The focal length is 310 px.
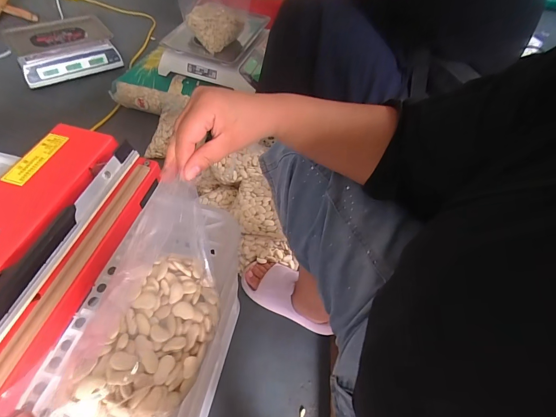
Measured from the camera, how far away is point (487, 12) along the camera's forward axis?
1.907 ft

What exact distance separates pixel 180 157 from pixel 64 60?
1.240 meters

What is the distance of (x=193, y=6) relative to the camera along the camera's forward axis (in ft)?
3.079

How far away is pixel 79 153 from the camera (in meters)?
0.409

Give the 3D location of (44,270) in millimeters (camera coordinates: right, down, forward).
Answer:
(-235, 62, 308)

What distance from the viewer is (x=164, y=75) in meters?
0.982

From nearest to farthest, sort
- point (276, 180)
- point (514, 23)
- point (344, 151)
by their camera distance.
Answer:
point (344, 151), point (276, 180), point (514, 23)

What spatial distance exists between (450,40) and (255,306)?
68.8 cm

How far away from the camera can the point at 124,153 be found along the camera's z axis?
0.399 m

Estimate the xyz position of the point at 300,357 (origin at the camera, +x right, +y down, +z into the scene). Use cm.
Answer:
(4.6, 31.5, 68.5)

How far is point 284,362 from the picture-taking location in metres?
0.675

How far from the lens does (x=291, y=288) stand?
67.5 centimetres

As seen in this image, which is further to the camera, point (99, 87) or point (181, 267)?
point (99, 87)

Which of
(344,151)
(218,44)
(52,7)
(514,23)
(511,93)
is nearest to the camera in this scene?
(511,93)

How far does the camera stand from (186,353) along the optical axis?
306 mm

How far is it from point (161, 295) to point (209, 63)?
0.778 metres

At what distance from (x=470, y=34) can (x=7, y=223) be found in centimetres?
80.8

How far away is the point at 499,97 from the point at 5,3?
2098mm

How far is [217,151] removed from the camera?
0.960ft

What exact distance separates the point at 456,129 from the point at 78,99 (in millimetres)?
1377

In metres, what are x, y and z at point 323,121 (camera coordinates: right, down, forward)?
(0.048, -0.093, 0.335)

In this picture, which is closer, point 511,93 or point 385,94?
point 511,93

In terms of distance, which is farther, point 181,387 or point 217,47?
point 217,47
